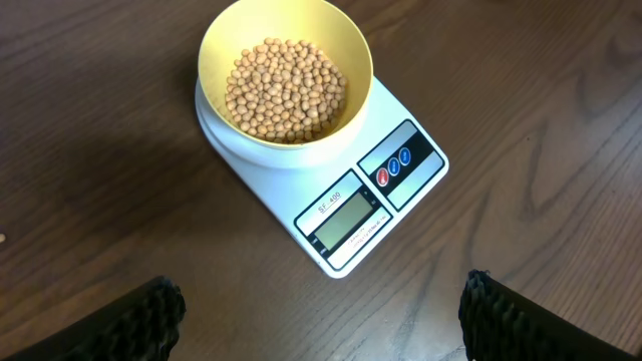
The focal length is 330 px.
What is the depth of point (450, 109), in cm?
33.2
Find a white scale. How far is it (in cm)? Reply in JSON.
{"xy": [339, 192], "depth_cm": 27.1}
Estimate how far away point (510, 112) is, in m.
0.342
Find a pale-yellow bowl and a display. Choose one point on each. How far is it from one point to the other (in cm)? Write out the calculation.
Pale-yellow bowl: pixel (308, 20), depth ≈ 25.3 cm
Display: pixel (344, 220), depth ≈ 26.8 cm
Offset in the image plane ≈ 16.0 cm
Depth offset = 26.8 - 25.3 = 1.5 cm
Distance = √(offset in the image plane² + depth offset²) = √(16.0² + 1.5²) = 16.1 cm
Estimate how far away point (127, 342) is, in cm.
7.2
